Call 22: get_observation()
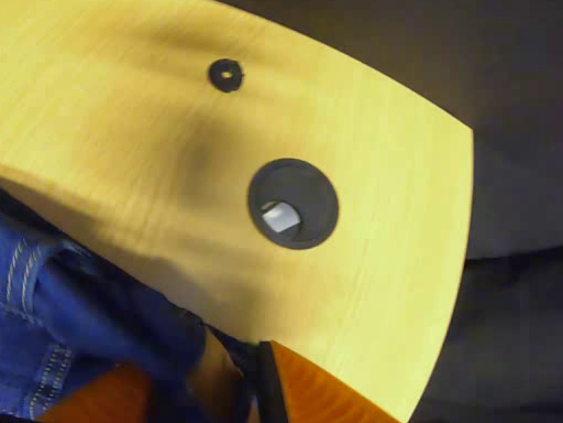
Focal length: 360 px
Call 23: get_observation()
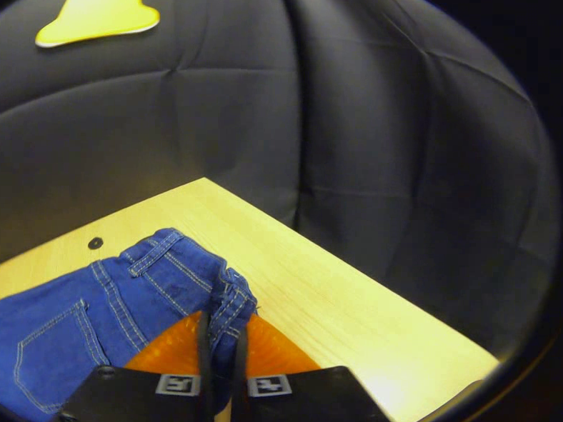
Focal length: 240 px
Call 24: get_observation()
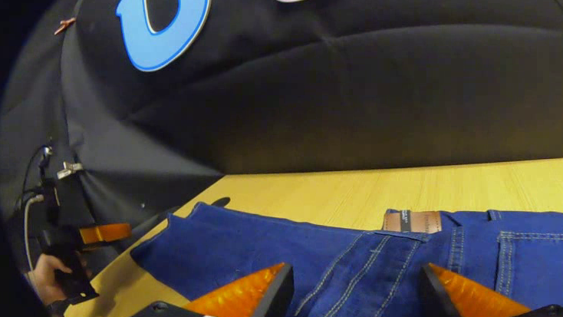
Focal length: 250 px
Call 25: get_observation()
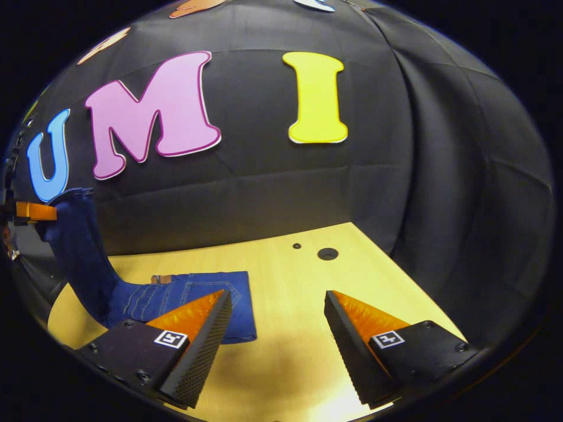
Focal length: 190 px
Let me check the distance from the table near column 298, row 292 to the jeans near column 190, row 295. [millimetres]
About 234 millimetres.
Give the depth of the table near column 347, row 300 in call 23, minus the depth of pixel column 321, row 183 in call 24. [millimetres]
-250 millimetres.
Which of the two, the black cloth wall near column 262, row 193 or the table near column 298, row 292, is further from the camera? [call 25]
The black cloth wall.
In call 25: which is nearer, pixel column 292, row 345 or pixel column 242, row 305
Pixel column 292, row 345.
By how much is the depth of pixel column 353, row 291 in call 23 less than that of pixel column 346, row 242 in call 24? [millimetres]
62 millimetres.
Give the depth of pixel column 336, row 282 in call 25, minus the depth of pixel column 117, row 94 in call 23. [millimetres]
168 millimetres.
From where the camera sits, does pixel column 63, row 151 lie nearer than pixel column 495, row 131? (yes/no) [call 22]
Yes.
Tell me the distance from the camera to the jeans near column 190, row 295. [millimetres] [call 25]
About 336 millimetres.
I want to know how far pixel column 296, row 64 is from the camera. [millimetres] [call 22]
About 230 millimetres.
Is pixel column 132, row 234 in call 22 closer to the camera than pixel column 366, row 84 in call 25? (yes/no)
Yes.
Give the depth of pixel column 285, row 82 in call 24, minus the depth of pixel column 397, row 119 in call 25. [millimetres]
-73 millimetres.
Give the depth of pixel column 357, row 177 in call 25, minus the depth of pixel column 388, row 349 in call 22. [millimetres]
301 millimetres.
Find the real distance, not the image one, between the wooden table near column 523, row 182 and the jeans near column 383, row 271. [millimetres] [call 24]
About 241 millimetres.
